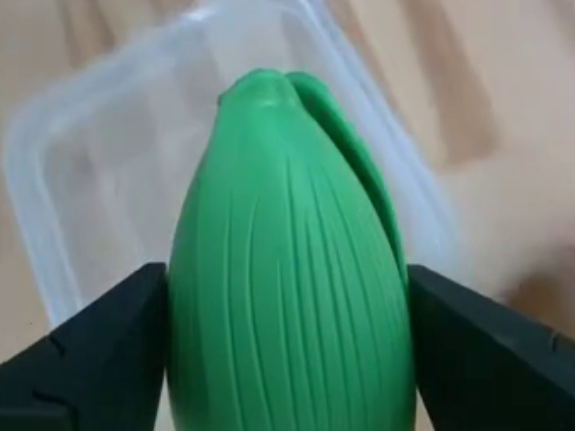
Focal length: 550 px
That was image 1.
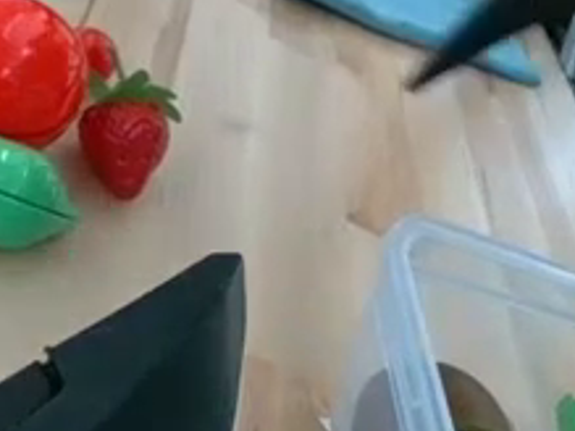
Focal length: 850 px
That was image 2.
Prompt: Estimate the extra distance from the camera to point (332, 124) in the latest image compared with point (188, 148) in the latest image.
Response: Looks like 7.7 centimetres.

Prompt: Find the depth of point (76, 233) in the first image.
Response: Roughly 30.0 centimetres from the viewpoint.

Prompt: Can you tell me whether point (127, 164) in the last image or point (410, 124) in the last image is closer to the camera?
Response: The closer one is point (127, 164) in the last image.

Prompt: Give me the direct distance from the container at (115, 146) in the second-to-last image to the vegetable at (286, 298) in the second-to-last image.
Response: 25.6 centimetres or so.

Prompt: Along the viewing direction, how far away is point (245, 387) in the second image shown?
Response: Somewhere near 29.3 centimetres.

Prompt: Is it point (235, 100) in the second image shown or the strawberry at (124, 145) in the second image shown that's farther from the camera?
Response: It would be point (235, 100) in the second image shown.

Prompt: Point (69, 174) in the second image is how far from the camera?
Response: 31.5 centimetres from the camera.

